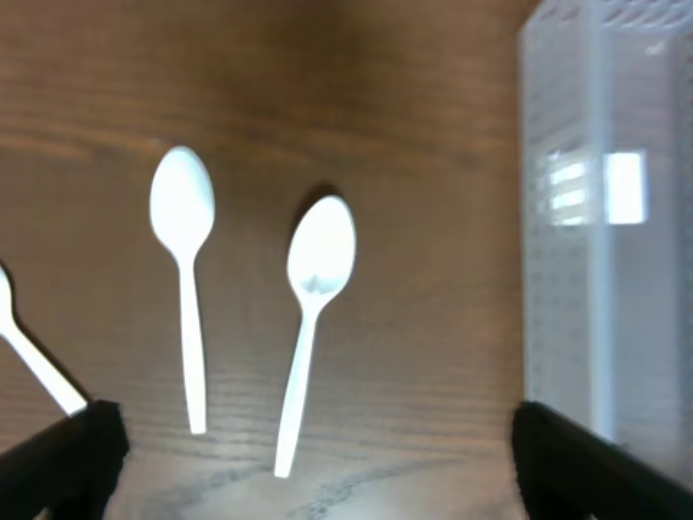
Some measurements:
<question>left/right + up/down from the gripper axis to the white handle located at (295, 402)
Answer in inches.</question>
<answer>0.4 inches left, then 5.1 inches down</answer>
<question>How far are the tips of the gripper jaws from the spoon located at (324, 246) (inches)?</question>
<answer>7.4 inches</answer>
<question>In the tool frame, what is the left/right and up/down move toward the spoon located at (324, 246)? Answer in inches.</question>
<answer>0.3 inches right, then 1.6 inches down</answer>
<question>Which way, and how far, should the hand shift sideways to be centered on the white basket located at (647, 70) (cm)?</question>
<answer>21.8 centimeters right</answer>
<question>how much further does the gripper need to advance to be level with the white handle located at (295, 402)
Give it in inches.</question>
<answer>5.8 inches</answer>
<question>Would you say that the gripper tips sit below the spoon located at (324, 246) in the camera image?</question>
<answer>yes</answer>
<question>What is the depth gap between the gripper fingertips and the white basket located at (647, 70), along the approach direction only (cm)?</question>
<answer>25.6 centimeters</answer>
